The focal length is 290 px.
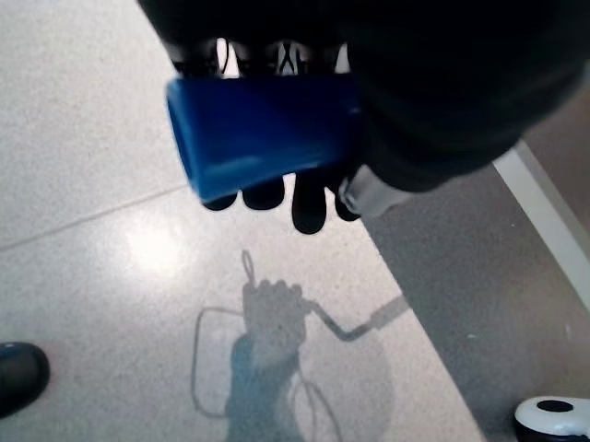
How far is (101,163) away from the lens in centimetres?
35.8

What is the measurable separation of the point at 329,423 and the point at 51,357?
30.1 cm

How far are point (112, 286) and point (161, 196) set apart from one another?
120 millimetres

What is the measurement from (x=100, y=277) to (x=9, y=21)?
390 mm

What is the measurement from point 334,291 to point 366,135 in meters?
0.318

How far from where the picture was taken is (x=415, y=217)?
0.461 metres

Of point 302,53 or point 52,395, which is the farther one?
point 52,395

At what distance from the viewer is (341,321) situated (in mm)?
375

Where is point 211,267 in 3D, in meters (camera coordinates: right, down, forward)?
(-0.110, 0.037, 0.354)

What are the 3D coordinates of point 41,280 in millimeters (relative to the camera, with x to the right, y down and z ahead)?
(-275, 45, 305)

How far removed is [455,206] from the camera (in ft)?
1.611

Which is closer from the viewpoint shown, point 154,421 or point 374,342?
point 154,421

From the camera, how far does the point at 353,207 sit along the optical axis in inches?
4.44

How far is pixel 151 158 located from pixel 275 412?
34.5 centimetres

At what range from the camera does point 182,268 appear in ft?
1.132

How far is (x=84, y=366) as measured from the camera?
0.291 metres

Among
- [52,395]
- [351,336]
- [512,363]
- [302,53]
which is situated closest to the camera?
[302,53]

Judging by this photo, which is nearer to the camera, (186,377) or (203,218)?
(186,377)

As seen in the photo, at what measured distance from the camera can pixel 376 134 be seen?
7.6 centimetres

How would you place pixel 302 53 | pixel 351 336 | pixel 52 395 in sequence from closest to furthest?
pixel 302 53 → pixel 52 395 → pixel 351 336

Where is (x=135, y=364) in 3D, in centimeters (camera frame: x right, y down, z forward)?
(-17.3, 13.3, 30.3)

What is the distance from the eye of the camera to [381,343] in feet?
1.243

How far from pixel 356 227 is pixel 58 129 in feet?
1.336
